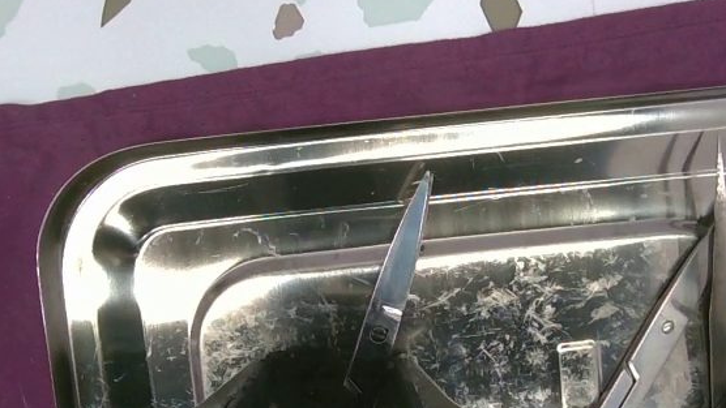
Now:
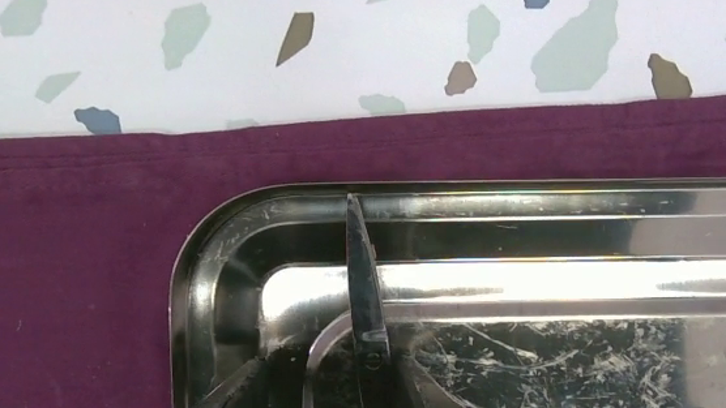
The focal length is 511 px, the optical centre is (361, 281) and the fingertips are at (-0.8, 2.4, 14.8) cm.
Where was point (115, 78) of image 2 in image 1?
out of view
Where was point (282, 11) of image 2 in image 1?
out of view
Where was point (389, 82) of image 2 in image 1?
[216, 32]
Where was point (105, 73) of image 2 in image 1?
out of view
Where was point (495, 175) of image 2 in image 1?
[354, 117]
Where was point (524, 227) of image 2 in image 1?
[392, 169]
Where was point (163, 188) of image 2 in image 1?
[25, 158]
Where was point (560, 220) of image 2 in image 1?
[431, 159]
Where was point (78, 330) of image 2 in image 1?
out of view
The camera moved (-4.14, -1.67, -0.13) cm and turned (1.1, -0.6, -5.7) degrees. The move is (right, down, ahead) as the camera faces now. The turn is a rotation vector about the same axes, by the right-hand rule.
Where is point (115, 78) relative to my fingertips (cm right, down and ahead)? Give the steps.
In image 1: out of view, so can't triangulate
Depth by eye ≈ 15.3 cm
Right of the camera ≈ -7.5 cm
Down from the camera ≈ -6.2 cm
From the fingertips = (right, down, depth) - fingertips = (-7.5, -6.2, 15.3) - (-0.8, 2.4, 14.8) = (-6.7, -8.6, 0.5) cm
Between the fingers? no
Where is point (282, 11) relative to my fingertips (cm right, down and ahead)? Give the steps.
In image 1: out of view, so can't triangulate
Depth by eye ≈ 15.2 cm
Right of the camera ≈ -2.4 cm
Down from the camera ≈ -8.2 cm
From the fingertips = (right, down, depth) - fingertips = (-2.4, -8.2, 15.2) - (-0.8, 2.4, 14.8) = (-1.6, -10.6, 0.4) cm
Between the fingers? no
